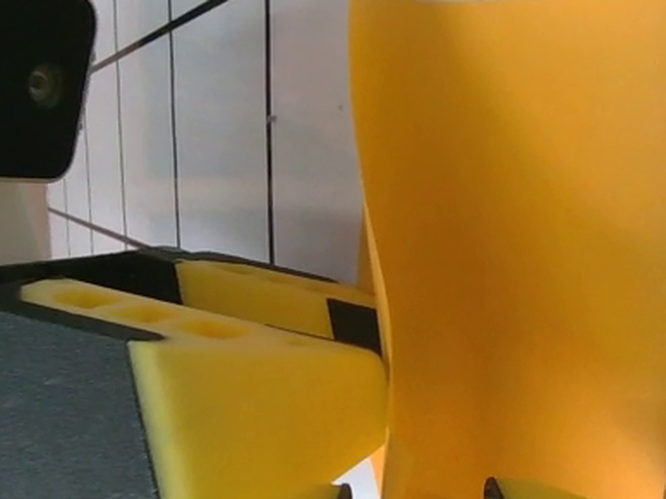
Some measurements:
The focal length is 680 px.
### I want to know how far the upright paper @ (543, 227) is from point (246, 410). Reply in plain English.
I get 5.7 cm.

### What's the camera's distance to the upright paper @ (543, 227)? Reply in plain English.
That's 11.3 cm.

### What is the distance between the camera and point (98, 432)? Reply in plain English.
I'd say 9.9 cm.

### Checking: how far is point (246, 410) from my camera right now? Reply in plain English.
10.1 cm.

### I want to know how far point (115, 285) is from the camera. Reply in plain English.
The camera is 16.2 cm from point (115, 285).

### Of point (316, 355) and point (419, 477), which lies nearer to the camera? Reply in plain English.
It looks like point (316, 355) is nearer.

### Please report the distance between the lens and point (179, 388). Reply in plain English.
Roughly 9.7 cm.

